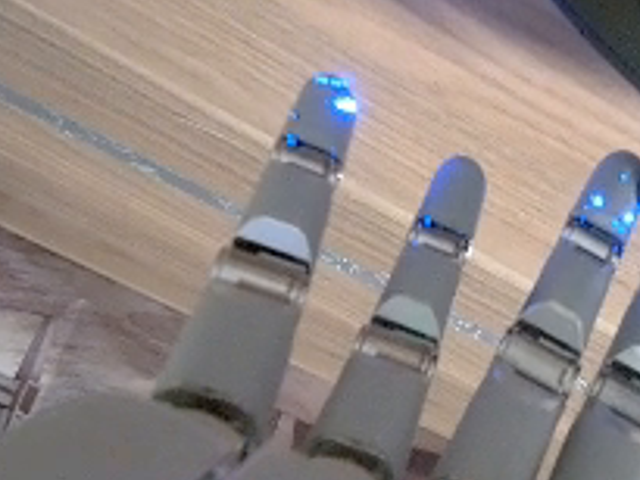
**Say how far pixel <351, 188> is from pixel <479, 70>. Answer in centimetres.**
Roughly 10.7 centimetres

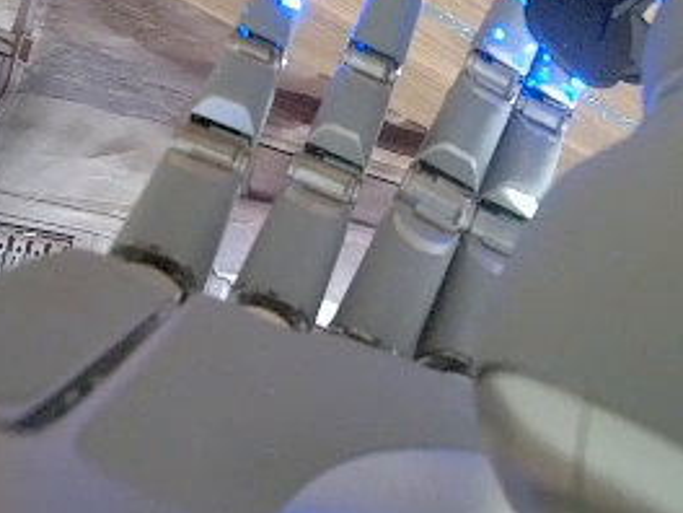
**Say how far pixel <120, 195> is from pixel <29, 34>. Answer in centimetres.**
Roughly 15.1 centimetres

